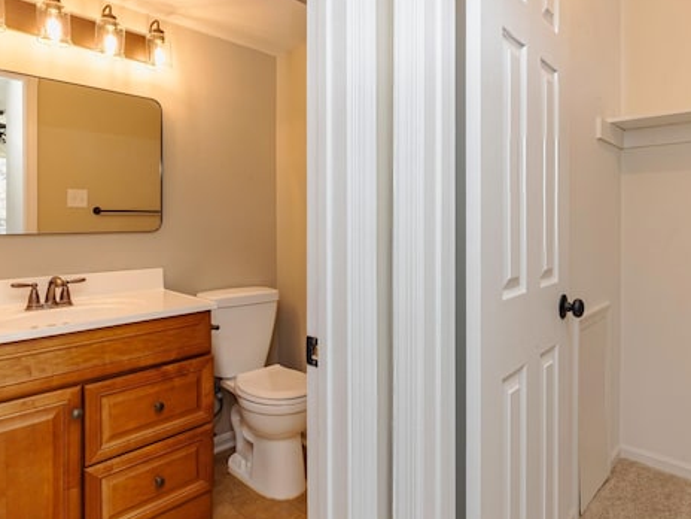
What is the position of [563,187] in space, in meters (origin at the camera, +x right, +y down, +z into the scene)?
(0.65, -0.22, 1.33)

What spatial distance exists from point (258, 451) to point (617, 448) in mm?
1697

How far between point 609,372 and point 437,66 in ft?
6.04

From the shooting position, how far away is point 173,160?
7.70 ft

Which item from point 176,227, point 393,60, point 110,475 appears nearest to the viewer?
point 393,60

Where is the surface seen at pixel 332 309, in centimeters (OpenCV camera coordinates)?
(-2, 10, 93)

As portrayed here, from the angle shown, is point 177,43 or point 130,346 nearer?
point 130,346

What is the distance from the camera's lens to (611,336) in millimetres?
2073

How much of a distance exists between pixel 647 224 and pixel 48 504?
256 centimetres

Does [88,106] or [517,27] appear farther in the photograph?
[88,106]

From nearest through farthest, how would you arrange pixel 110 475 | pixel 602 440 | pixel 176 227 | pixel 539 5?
pixel 539 5, pixel 110 475, pixel 602 440, pixel 176 227

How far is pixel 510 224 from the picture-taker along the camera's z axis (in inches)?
40.8

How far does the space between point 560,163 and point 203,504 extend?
1810 mm

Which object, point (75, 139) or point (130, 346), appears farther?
point (75, 139)

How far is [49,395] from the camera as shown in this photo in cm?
153

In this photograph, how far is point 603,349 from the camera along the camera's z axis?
2.00 metres

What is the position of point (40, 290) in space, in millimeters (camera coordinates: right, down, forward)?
(-1219, 118, 1964)

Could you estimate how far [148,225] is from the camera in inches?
89.1

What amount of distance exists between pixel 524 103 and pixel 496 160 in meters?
0.24

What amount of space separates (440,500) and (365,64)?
0.86 meters

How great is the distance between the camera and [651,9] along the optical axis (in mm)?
1979

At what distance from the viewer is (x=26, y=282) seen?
1931mm

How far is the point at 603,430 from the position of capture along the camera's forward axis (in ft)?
6.61
